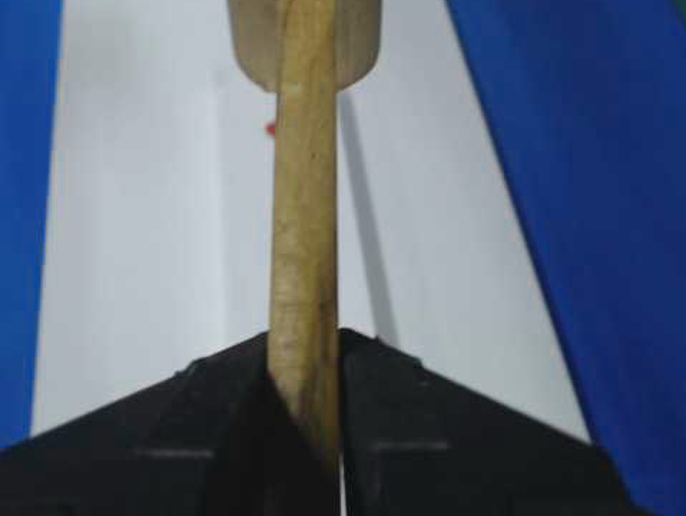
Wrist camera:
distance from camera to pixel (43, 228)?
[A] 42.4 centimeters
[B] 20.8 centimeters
A
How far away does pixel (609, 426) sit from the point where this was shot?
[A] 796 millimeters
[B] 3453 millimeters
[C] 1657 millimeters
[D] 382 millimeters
D
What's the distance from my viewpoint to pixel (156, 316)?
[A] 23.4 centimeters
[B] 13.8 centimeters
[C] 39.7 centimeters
C
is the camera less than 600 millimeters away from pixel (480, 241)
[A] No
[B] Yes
B
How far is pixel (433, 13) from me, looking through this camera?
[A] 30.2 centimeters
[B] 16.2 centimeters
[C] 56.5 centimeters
C
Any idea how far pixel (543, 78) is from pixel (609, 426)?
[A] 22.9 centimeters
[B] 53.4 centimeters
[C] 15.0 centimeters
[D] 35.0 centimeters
A
